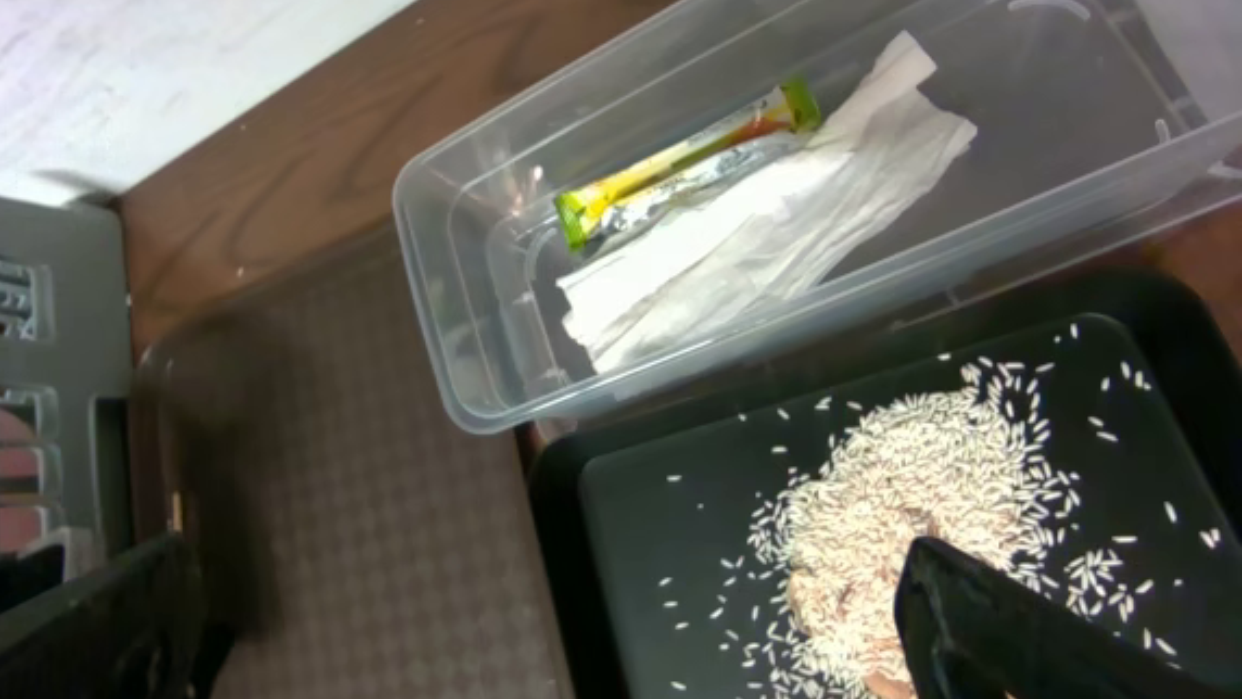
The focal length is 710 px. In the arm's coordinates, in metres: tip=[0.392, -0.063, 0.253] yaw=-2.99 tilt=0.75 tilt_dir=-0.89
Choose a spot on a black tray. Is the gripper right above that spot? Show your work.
Black tray: pixel (626, 530)
Going straight down, the gripper lands at: (784, 520)
Gap right in the image ≈ -0.077 m
Gap up in the image ≈ -0.007 m
Image right, in the arm's axes = (cos(yaw), sin(yaw)) = (cos(-2.99), sin(-2.99)) = (-0.989, -0.151)
Image up, in the arm's axes = (-sin(yaw), cos(yaw)) = (0.151, -0.989)
Move = gap right × image right + gap up × image up = -0.077 × (-0.989, -0.151) + (-0.007) × (0.151, -0.989) = (0.075, 0.019) m
Goal = tip + move = (0.392, -0.063) + (0.075, 0.019) = (0.467, -0.044) m
Distance to move = √(0.075² + 0.019²) = 0.077 m
Lined up (within 0.02 m)? 0.077 ≥ 0.02, so no
